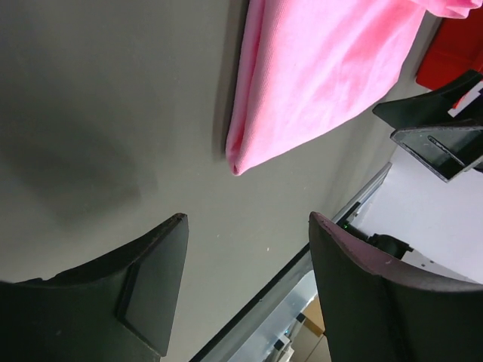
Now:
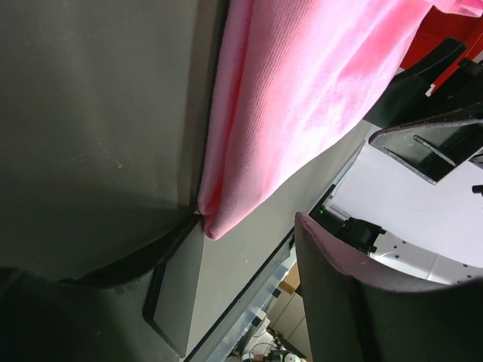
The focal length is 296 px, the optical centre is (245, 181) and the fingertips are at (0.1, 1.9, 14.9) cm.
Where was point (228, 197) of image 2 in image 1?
[249, 127]
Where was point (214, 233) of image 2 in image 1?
[238, 165]
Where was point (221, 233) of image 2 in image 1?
[244, 166]
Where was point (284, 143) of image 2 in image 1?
[295, 99]
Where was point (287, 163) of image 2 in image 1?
[300, 124]
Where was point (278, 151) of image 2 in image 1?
[290, 103]
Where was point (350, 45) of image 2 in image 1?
[347, 29]
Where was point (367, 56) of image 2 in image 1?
[366, 44]
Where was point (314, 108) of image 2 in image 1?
[321, 82]
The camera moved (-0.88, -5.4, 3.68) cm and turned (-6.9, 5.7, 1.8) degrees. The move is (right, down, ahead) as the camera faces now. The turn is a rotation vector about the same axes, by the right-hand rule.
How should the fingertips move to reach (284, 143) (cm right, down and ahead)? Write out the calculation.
Match in image 1: (295, 99)
Lens distortion: small
Corrected for the turn = (295, 99) rotated by (6.9, -5.7, -1.8) degrees = (263, 59)
Shift in y = 59 − 143 = -84 px
Pixels from centre = 59 − 181 = -122 px
Depth = (focal length × move down − pixels from centre × move ahead) / shift = (296 × (-5.4) − (-122) × 3.68) / (-84) = (-1598.4 − (-448.96)) / (-84) = -1149.44 / (-84) = 13.7 cm
Right of the camera = (x − centre x) × depth / focal length = (284 − 245) × 13.7 / 296 = 1.8 cm
Down from the camera = (y − centre y) × depth / focal length = (143 − 181) × 13.7 / 296 = -1.8 cm
From the fingertips = (right, down, depth) − fingertips = (1.8, -1.8, 13.7) − (0.1, 1.9, 14.9) = (1.7, -3.7, -1.2) cm
Would closing now pinch that exact spot? no
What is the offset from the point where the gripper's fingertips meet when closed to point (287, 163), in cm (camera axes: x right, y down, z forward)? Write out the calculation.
Match in image 1: (300, 124)
Lens distortion: small
Corrected for the turn = (300, 124) rotated by (6.9, -5.7, -1.8) degrees = (269, 86)
Shift in y = 86 − 163 = -77 px
Pixels from centre = 86 − 181 = -95 px
Depth = (focal length × move down − pixels from centre × move ahead) / shift = (296 × (-5.4) − (-95) × 3.68) / (-77) = (-1598.4 − (-349.6)) / (-77) = -1248.8 / (-77) = 16.2 cm
Right of the camera = (x − centre x) × depth / focal length = (287 − 245) × 16.2 / 296 = 2.3 cm
Down from the camera = (y − centre y) × depth / focal length = (163 − 181) × 16.2 / 296 = -1.0 cm
From the fingertips = (right, down, depth) − fingertips = (2.3, -1.0, 16.2) − (0.1, 1.9, 14.9) = (2.2, -2.9, 1.3) cm
Would closing now pinch that exact spot? no
